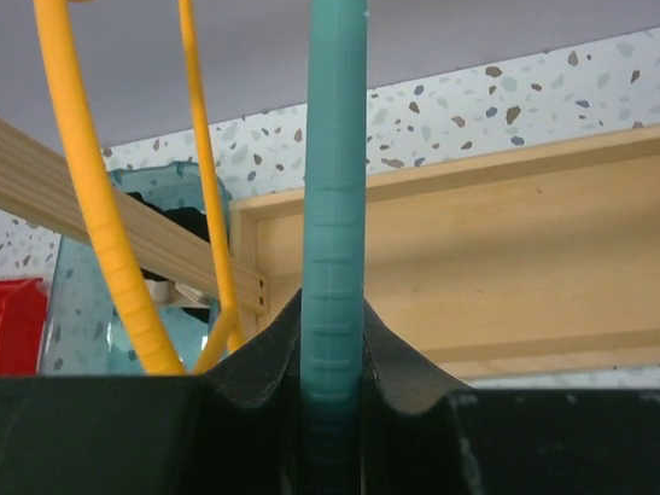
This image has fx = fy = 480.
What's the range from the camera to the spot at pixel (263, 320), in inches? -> About 24 inches from the camera.
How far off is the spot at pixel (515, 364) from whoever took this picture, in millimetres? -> Somewhere near 470 millimetres.
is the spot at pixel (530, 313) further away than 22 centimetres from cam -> Yes.
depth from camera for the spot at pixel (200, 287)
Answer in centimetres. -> I'd estimate 47 centimetres.
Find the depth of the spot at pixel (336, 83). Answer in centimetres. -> About 8 centimetres.
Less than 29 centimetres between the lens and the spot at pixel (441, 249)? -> No.
